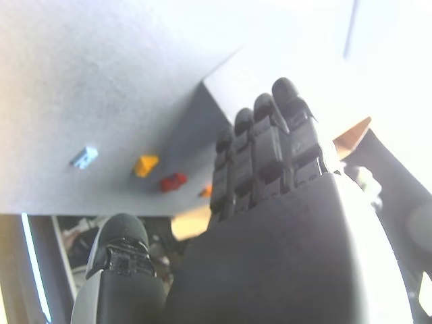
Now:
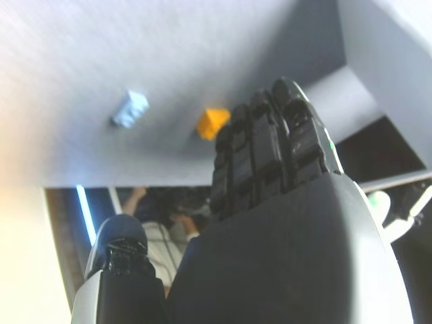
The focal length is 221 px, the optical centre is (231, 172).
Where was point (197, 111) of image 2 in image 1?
[134, 157]
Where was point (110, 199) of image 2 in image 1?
[55, 235]
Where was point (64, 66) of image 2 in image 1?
[47, 134]
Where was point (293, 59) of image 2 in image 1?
[197, 126]
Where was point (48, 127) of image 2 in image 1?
[27, 168]
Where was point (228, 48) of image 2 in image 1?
[151, 123]
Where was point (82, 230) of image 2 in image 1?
[26, 262]
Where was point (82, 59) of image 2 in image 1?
[59, 131]
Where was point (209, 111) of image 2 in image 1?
[142, 157]
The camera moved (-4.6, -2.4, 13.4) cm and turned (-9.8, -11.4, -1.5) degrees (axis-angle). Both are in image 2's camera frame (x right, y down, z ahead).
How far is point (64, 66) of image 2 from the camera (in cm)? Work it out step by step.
Same point in image 1: (47, 134)
Lens distortion: small
Corrected for the turn = (47, 134) rotated by (9.8, 11.4, 1.5) degrees = (107, 97)
Parallax in x = 107 - 64 = 43 px
Pixels from centre = 107 - 231 = -124 px
Depth = (focal length * move right - pixels from centre * move ahead) / parallax = (221 * (-4.6) - (-124) * 13.4) / 43 = (-1016.6 - (-1661.6)) / 43 = 645 / 43 = 15.0 cm
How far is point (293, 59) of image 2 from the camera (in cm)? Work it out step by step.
Same point in image 1: (197, 126)
Lens distortion: small
Corrected for the turn = (197, 126) rotated by (9.8, 11.4, 1.5) degrees = (243, 85)
Parallax in x = 243 - 293 = -50 px
Pixels from centre = 243 - 231 = 12 px
Depth = (focal length * move right - pixels from centre * move ahead) / parallax = (221 * (-4.6) - 12 * 13.4) / (-50) = (-1016.6 - 160.8) / (-50) = -1177.4 / (-50) = 23.5 cm
